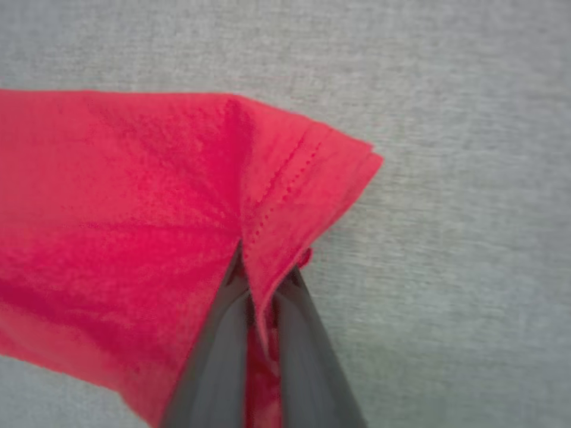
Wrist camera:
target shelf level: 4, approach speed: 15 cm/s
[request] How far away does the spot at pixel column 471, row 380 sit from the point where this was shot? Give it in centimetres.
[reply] 10.5 centimeters
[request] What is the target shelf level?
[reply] Level 4
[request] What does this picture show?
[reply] A gripper's dark fingers are at the edge of a bright red piece of fabric lying on a grey surface.
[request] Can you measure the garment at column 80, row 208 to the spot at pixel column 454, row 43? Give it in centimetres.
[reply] 14.9 centimeters
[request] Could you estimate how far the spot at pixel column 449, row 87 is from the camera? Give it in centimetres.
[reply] 10.3 centimeters
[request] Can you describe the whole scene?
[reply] A bright red piece of cloth with a stitched hem lies across the left and middle of the view, bunched up where two dark gripper fingers meet it. The surface underneath is plain grey with a woven-looking texture, and the right side is empty.
